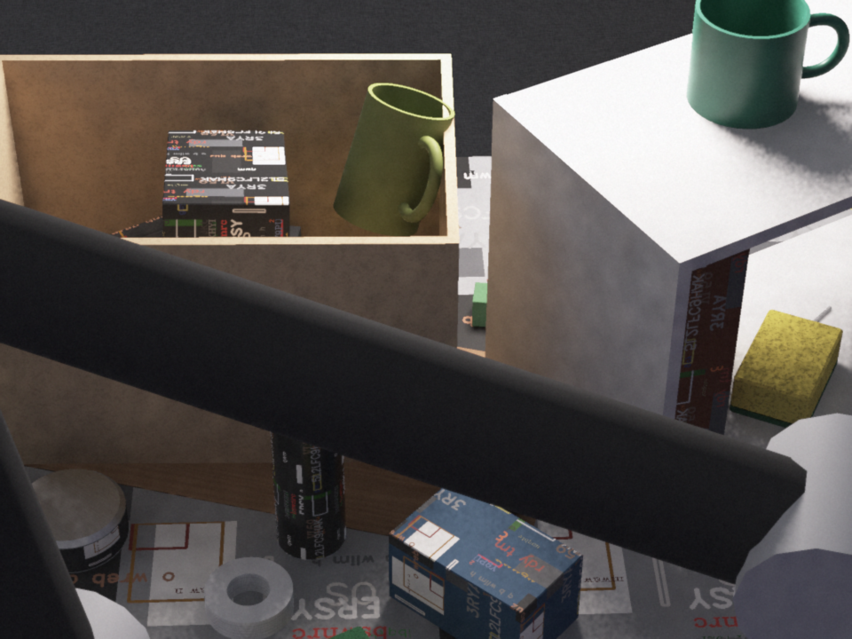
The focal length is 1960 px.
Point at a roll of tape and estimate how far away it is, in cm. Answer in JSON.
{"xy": [250, 616], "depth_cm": 142.1}
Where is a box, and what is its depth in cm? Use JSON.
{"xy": [483, 571], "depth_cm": 138.8}
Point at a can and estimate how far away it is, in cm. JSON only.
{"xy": [83, 516], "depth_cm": 147.6}
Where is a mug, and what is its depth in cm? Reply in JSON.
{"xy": [393, 161], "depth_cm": 153.4}
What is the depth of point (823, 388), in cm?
160.9
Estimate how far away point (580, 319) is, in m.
1.48
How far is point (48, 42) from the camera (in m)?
3.53
